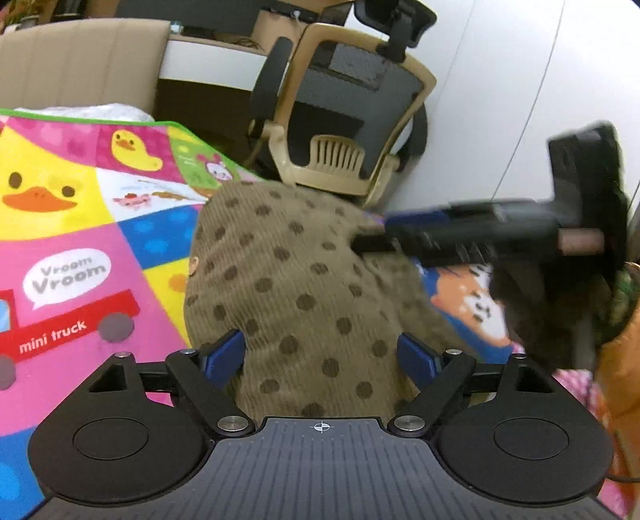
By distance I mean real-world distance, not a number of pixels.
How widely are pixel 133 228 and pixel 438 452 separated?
0.294 meters

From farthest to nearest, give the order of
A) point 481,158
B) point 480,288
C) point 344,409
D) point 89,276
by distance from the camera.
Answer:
point 481,158 → point 480,288 → point 89,276 → point 344,409

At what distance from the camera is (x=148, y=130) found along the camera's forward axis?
1.642ft

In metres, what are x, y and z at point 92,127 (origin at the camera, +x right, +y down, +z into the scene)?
(-0.402, -0.233, 0.362)

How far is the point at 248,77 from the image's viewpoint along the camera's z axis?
91.2 centimetres

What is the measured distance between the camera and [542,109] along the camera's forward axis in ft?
1.815

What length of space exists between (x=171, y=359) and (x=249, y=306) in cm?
6.0

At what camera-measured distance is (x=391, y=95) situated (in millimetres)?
793

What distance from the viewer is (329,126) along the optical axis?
2.725 ft

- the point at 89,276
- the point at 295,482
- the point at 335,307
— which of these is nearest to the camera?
the point at 295,482

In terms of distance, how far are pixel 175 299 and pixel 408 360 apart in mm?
161

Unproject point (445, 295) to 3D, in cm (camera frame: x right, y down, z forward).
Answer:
(15.2, 4.1, 34.9)

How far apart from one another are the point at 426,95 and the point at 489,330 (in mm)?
788

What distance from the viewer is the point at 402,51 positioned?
626 millimetres

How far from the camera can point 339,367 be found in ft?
0.449

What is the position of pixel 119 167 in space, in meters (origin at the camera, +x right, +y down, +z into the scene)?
(-0.321, -0.149, 0.370)

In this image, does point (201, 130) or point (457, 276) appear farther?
point (201, 130)

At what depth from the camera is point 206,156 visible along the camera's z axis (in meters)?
0.609

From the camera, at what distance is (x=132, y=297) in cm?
18.2

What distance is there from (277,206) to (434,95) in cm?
98.1

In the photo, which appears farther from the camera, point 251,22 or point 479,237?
point 251,22

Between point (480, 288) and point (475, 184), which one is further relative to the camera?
point (475, 184)

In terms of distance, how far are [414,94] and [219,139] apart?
0.885 m
